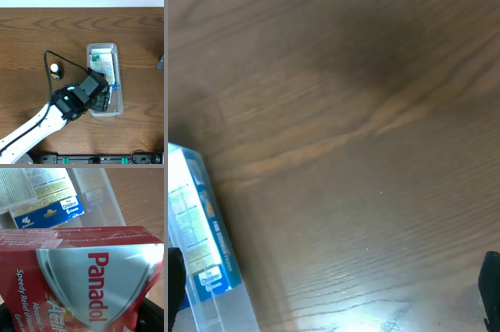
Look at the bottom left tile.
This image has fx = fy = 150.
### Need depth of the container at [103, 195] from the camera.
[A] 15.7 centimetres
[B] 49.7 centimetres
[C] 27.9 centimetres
[C]

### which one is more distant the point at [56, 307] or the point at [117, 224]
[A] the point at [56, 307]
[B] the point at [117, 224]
[B]

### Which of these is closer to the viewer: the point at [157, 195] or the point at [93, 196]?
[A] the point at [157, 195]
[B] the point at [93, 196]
[B]

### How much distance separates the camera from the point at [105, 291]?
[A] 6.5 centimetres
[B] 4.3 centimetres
[A]

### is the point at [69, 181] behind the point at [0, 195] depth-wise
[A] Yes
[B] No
[A]

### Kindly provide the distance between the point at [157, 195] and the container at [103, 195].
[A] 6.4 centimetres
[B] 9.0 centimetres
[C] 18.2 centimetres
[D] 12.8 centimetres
[D]

